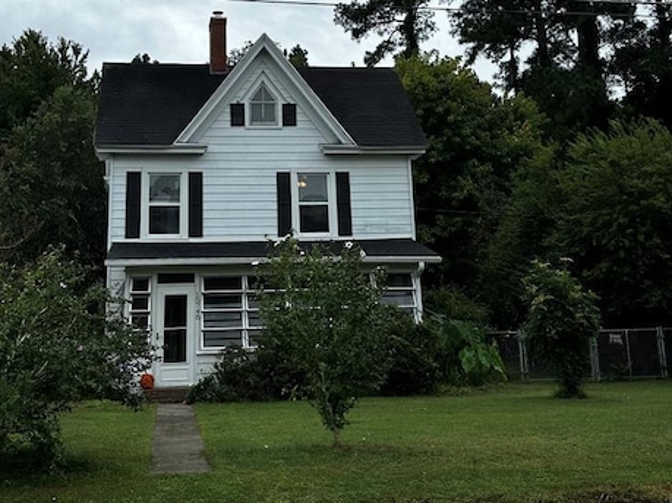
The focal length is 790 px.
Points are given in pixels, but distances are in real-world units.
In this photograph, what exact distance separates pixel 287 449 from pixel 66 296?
10.6 ft

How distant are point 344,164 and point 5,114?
22.8 m

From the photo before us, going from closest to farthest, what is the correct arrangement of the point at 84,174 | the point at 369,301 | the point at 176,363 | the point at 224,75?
the point at 369,301, the point at 176,363, the point at 224,75, the point at 84,174

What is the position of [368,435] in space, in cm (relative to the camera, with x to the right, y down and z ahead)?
(44, 252, 1082)

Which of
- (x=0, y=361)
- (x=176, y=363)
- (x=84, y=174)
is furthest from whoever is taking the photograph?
(x=84, y=174)

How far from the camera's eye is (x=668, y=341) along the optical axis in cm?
2155

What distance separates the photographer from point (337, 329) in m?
9.60

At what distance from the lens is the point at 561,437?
10.1 metres

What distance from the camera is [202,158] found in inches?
786

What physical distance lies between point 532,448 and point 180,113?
1465 centimetres

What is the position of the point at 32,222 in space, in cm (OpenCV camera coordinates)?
(-1080, -102, 2748)

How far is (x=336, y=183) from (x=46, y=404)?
44.0 feet

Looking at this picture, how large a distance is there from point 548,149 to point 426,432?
21.3 meters

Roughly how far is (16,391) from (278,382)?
9.70m

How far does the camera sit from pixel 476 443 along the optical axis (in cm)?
977

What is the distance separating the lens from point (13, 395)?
7327mm

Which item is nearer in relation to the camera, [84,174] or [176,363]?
[176,363]

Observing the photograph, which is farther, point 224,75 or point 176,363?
point 224,75

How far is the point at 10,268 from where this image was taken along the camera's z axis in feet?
30.2

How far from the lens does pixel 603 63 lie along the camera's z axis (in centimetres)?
3750

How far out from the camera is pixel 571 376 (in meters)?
15.9

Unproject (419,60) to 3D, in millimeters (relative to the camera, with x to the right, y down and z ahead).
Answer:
(3604, -8282, 34313)

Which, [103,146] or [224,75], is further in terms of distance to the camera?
[224,75]
